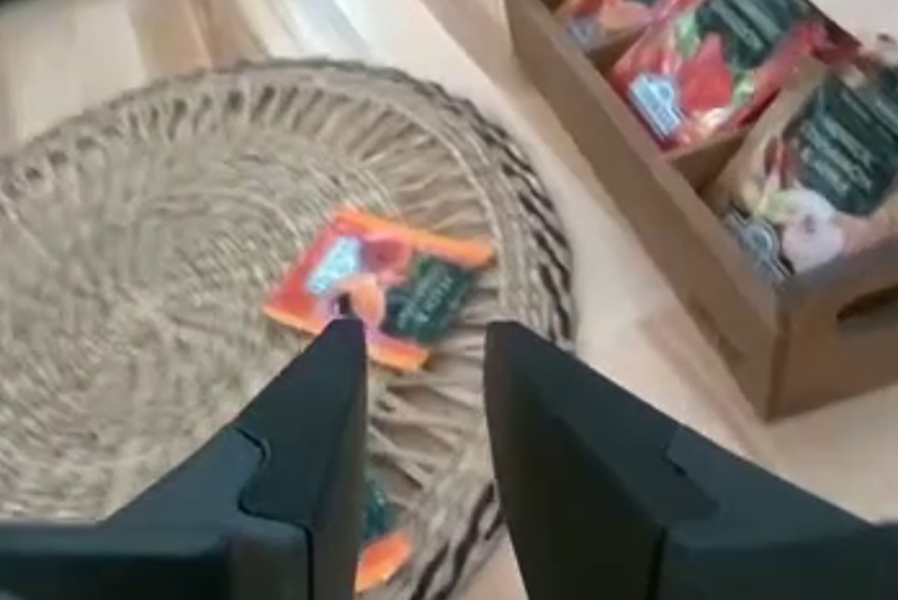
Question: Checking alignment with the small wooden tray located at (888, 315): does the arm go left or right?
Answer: right

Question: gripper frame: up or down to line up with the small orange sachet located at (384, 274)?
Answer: down

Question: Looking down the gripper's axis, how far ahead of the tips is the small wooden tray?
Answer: 12.2cm

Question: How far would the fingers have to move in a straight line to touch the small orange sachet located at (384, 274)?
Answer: 23.3cm

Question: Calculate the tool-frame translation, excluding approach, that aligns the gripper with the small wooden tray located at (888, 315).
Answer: 14.9cm right and 6.0cm down

